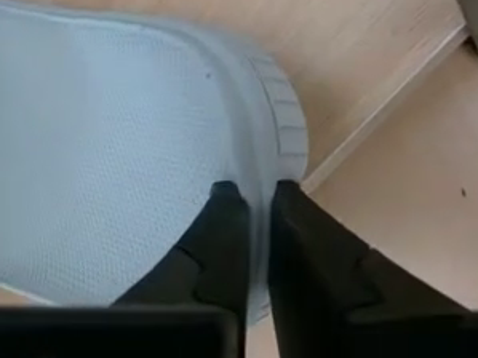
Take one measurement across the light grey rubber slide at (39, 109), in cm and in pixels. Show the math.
Physical size ≈ 8.9 cm
Edges: (1, 286), (62, 9)
Apparent size = √((62 − 1)² + (286 − 9)²) = 284 px
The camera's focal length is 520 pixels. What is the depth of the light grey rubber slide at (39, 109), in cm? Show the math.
Distance = focal length × physical size ÷ apparent size = 520 × 8.9 ÷ 284 = 16.3 cm
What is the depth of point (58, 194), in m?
0.154
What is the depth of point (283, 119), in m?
0.122
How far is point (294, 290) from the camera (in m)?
0.076
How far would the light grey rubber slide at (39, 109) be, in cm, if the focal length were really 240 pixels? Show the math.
Distance = focal length × physical size ÷ apparent size = 240 × 8.9 ÷ 284 = 7.5 cm
